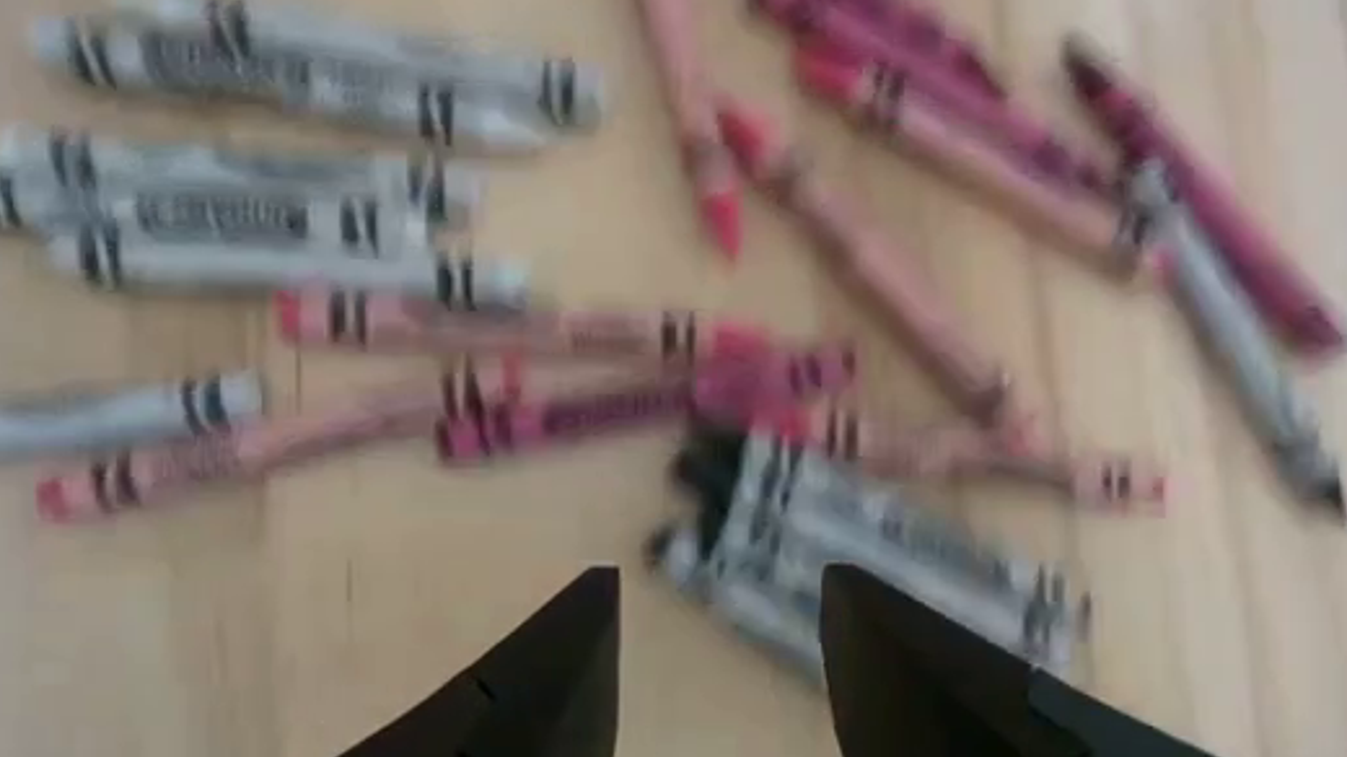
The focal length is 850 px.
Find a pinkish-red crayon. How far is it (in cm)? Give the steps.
Pixel: (1286, 294)
Edge pixels: (1065, 46), (1333, 352)
Span in pixels = sqrt((1333 - 1065)**2 + (352 - 46)**2) = 407 px
True span ~ 9.1 cm
Distance from the camera = focal length * true span / span in pixels = 850 * 9.1 / 407 = 19.0 cm
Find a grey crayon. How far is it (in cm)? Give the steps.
Pixel: (1211, 294)
Edge pixels: (1135, 171), (1343, 518)
Span in pixels = sqrt((1343 - 1135)**2 + (518 - 171)**2) = 405 px
True span ~ 9.0 cm
Distance from the camera = focal length * true span / span in pixels = 850 * 9.0 / 405 = 18.9 cm
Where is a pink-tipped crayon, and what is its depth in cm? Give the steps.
Pixel: (146, 475)
Edge pixels: (37, 505), (519, 381)
Span in pixels = sqrt((519 - 37)**2 + (505 - 381)**2) = 498 px
True span ~ 8.5 cm
Distance from the camera = focal length * true span / span in pixels = 850 * 8.5 / 498 = 14.5 cm
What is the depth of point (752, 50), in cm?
17.4
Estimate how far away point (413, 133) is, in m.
0.159
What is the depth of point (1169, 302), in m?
0.185
